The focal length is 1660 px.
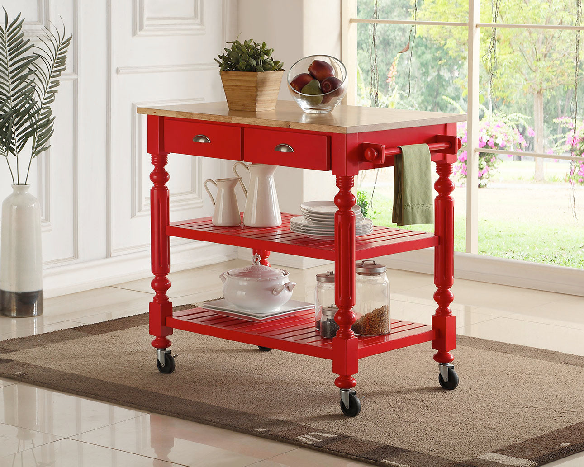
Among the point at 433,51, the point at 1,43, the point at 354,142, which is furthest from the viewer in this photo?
the point at 433,51

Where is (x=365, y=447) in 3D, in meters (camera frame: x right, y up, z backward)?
(0.21, -0.61, -4.72)

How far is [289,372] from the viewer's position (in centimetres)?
598

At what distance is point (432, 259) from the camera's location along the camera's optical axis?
893 centimetres

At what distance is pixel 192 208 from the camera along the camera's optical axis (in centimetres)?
925

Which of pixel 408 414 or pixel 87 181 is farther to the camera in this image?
pixel 87 181

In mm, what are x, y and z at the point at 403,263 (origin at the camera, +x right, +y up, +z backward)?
(617, -165, -9198)

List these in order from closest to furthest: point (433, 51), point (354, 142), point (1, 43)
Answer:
1. point (354, 142)
2. point (1, 43)
3. point (433, 51)

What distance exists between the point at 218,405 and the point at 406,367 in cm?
98

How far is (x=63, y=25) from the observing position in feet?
25.8

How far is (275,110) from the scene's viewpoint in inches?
228

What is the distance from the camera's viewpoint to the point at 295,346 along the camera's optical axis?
536 centimetres

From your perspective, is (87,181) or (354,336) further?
(87,181)

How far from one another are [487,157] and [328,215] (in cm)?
346

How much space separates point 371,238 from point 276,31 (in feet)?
12.5

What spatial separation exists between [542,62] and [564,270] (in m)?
1.08

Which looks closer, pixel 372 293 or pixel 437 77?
pixel 372 293

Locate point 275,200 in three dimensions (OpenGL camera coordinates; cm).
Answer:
(-6, 12, -593)

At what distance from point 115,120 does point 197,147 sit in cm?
274

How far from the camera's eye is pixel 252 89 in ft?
18.7

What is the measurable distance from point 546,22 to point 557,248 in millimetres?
1434

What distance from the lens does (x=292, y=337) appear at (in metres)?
5.47

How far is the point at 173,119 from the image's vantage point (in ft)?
19.1
